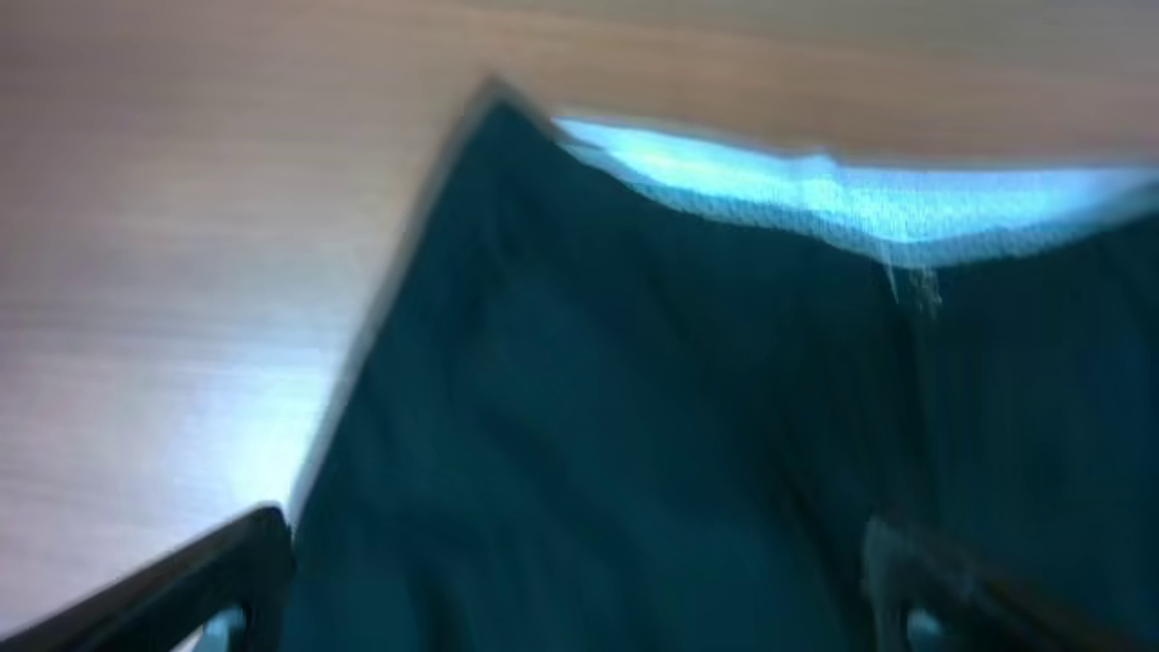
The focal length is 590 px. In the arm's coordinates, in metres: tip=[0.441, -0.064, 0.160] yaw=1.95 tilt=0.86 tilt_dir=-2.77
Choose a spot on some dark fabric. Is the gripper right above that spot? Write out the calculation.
Dark fabric: pixel (661, 390)
Spot straight below the gripper: (576, 561)
Error right in the image ≈ 0.040 m
Error up in the image ≈ 0.077 m
Image right, in the arm's axes = (cos(yaw), sin(yaw)) = (cos(1.95), sin(1.95)) = (-0.370, 0.929)
Image up, in the arm's axes = (-sin(yaw), cos(yaw)) = (-0.929, -0.370)
Move = error right × image right + error up × image up = 0.040 × (-0.370, 0.929) + 0.077 × (-0.929, -0.370) = (-0.086, 0.009) m
Target = tip + move = (0.441, -0.064) + (-0.086, 0.009) = (0.355, -0.055) m
Length of the move = √((-0.086)² + 0.009²) = 0.086 m
Lined up (within 0.02 m)? 0.086 ≥ 0.02, so no
